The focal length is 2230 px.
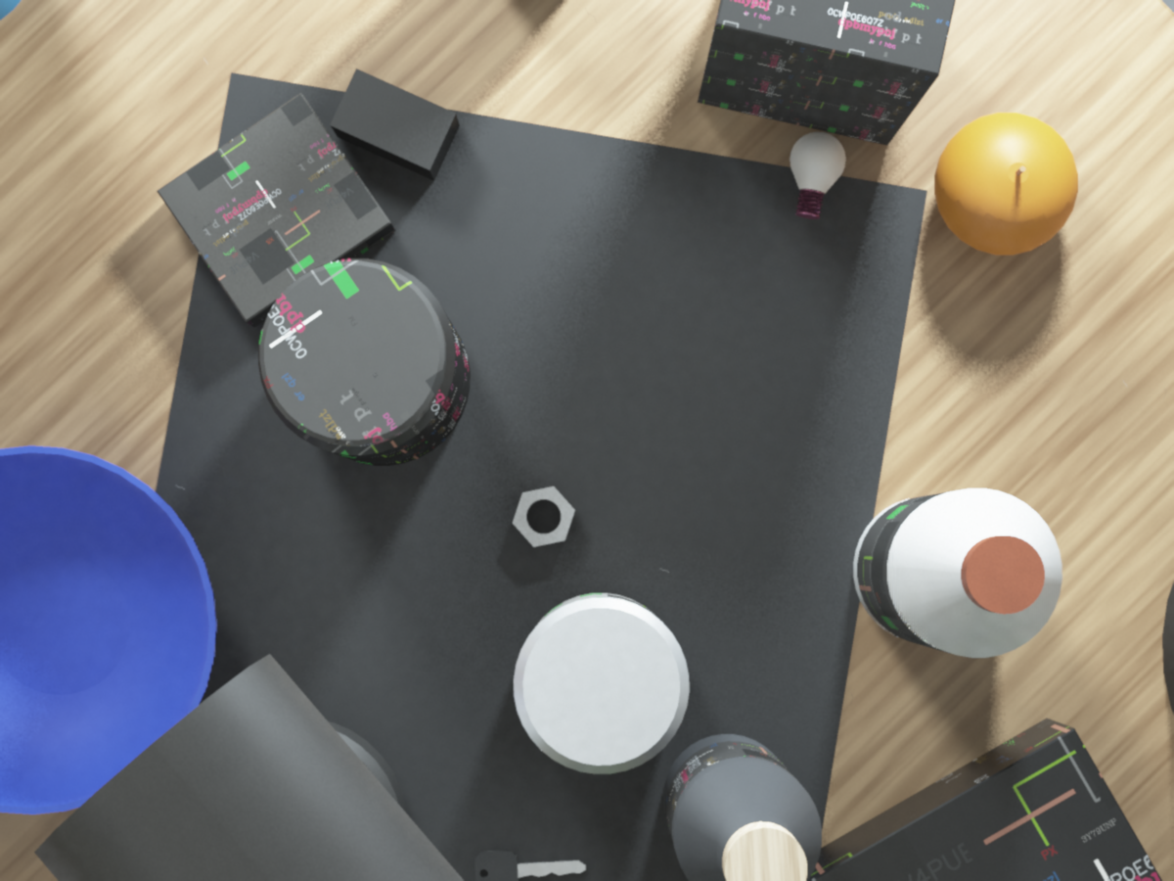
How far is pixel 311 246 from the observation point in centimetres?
102.7

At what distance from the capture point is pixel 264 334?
909 mm

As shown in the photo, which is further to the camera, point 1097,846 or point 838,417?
point 838,417

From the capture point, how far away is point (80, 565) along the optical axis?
1.043 m

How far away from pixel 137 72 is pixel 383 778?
0.353 m

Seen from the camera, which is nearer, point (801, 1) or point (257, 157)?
point (801, 1)

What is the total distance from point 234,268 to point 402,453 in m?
0.128

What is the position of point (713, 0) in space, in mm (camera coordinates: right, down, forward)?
(60, -209, 1060)

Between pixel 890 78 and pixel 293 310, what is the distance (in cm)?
26.5

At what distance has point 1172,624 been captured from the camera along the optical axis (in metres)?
1.028

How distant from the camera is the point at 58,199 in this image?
1056mm

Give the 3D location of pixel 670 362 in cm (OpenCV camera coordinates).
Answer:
(3.9, -3.7, 105.1)

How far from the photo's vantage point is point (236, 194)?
3.373 ft

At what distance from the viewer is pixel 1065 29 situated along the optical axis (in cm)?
105.9

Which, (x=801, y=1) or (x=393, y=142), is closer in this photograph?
(x=801, y=1)

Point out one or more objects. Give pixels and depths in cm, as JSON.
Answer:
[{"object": "bulb", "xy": [816, 169], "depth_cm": 103.1}, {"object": "can", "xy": [601, 684], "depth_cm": 93.4}]

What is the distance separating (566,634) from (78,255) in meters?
0.311

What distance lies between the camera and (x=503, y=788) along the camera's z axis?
1041 millimetres
